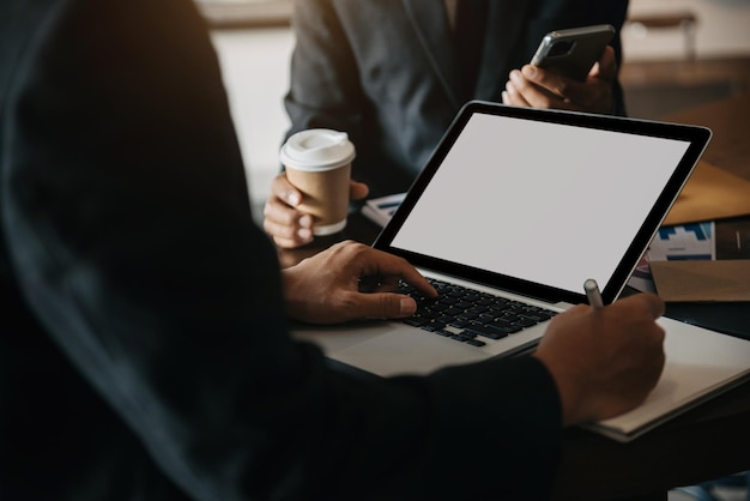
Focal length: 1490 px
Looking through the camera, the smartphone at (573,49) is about 1.815 meters away.
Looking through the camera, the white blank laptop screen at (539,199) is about 1.591 meters away.
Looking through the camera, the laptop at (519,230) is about 1.577 meters away.
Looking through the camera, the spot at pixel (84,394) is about 1.196 meters away.
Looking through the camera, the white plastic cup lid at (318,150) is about 1.718 meters away.
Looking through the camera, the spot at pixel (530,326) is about 1.449 meters away.
